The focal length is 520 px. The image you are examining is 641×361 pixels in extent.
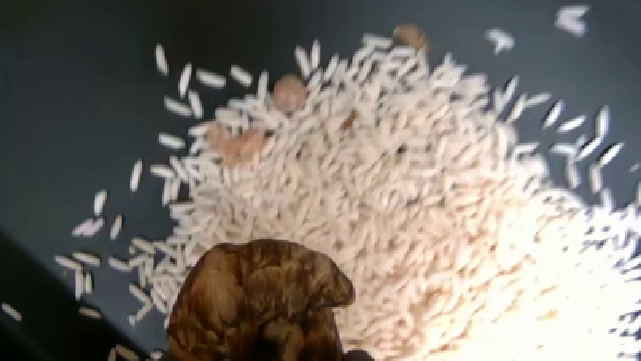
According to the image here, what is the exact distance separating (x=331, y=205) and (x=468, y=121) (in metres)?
0.038

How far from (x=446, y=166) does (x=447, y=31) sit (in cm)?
3.2

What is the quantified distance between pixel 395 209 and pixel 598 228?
0.160ft

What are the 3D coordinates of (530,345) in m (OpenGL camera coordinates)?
(0.051, -0.041, -0.132)

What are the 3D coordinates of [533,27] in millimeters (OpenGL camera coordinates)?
(49, 35, -125)

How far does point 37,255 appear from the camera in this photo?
12.7cm

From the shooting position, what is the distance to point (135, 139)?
125 mm

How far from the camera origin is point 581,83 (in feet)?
0.416

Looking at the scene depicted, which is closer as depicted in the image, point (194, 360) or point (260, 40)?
point (194, 360)

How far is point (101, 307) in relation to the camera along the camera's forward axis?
5.08 inches

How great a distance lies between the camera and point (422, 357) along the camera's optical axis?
13.1 centimetres

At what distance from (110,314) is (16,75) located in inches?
2.57

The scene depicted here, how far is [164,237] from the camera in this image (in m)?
0.127

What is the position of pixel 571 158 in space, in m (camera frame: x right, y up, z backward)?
(0.059, 0.005, -0.128)

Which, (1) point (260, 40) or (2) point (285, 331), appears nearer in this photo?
(2) point (285, 331)

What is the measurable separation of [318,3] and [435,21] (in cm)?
2.7

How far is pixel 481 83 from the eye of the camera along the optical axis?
0.126 m

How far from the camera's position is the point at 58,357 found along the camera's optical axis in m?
0.130

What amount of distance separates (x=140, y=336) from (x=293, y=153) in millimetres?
62

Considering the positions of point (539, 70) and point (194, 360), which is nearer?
point (194, 360)

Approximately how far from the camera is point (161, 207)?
0.127m
